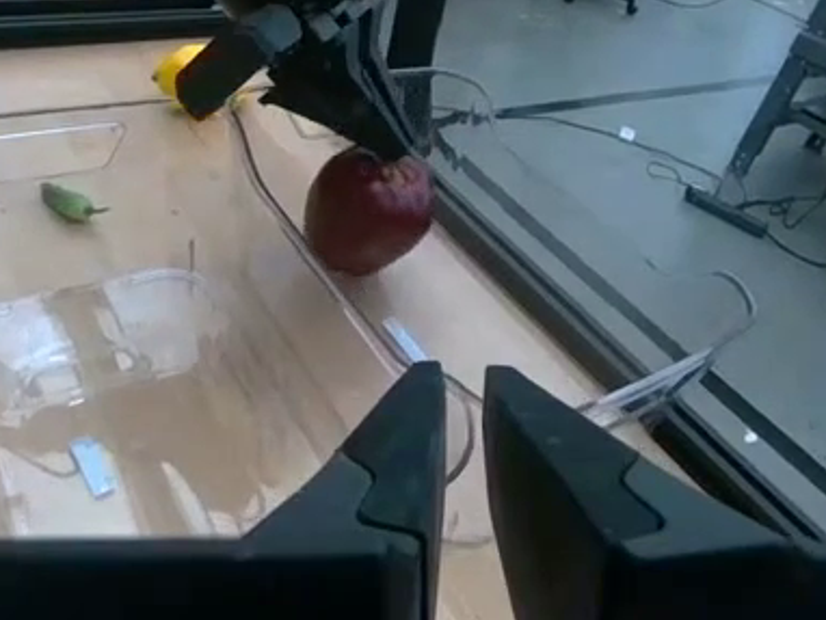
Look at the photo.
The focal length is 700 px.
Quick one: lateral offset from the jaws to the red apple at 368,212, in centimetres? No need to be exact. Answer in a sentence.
The side-to-side move that centers the gripper on the red apple at 368,212 is 3 centimetres left.

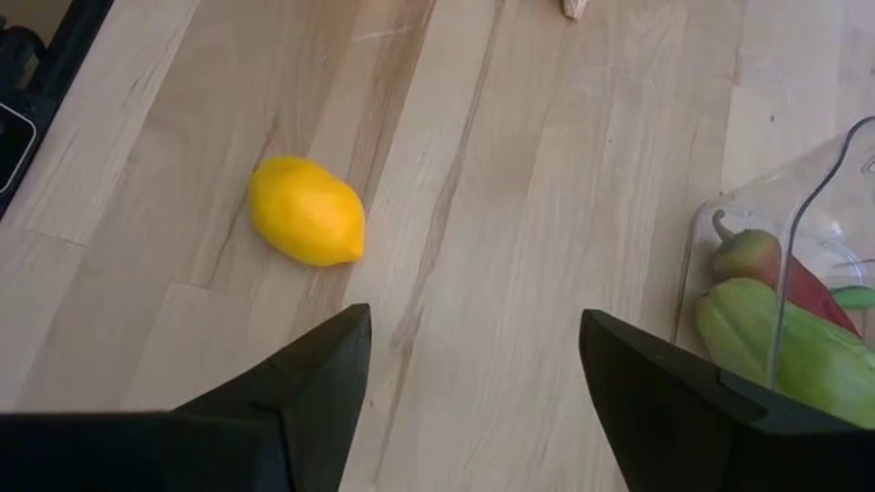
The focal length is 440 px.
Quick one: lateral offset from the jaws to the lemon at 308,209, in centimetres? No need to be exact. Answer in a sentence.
The side-to-side move that centers the gripper on the lemon at 308,209 is 8 centimetres left.

